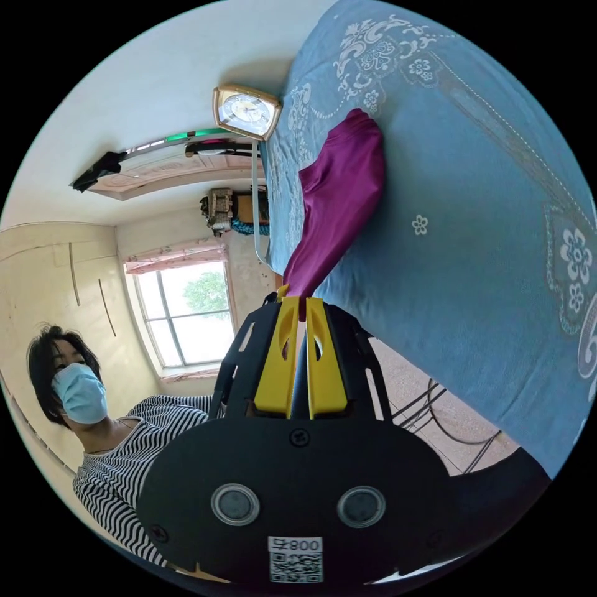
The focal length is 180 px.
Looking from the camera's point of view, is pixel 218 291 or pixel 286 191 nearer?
pixel 286 191

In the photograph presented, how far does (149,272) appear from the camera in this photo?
332.9 centimetres

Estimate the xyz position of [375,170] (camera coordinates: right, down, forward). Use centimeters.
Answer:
(14.9, -27.3, 27.1)

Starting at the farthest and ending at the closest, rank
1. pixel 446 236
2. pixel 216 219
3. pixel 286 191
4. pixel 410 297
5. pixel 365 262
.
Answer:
pixel 216 219, pixel 286 191, pixel 365 262, pixel 410 297, pixel 446 236

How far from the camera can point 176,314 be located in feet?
13.870

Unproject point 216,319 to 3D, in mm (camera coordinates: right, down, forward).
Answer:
(-2438, 379, 4649)

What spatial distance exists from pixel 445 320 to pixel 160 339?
6.231 m

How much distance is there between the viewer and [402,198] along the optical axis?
0.254m

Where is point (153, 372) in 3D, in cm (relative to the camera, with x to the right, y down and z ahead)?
(-470.7, 212.9, 415.9)

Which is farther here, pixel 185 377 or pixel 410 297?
pixel 185 377

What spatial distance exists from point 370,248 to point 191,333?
5.489 m

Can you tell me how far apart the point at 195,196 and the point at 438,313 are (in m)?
4.064

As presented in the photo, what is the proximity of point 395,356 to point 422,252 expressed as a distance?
1.356 metres

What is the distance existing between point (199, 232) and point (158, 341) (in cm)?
359.2

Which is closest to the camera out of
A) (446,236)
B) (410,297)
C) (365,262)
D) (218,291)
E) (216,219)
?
(446,236)

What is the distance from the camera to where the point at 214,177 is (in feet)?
7.099

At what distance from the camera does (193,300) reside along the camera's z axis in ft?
13.950

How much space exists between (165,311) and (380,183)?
551.6 centimetres

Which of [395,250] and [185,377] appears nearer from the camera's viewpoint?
[395,250]

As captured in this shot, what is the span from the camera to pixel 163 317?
13.529 feet

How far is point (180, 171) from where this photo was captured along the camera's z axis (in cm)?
176.8

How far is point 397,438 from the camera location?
0.144 feet

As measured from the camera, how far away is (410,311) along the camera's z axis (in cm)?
28.0
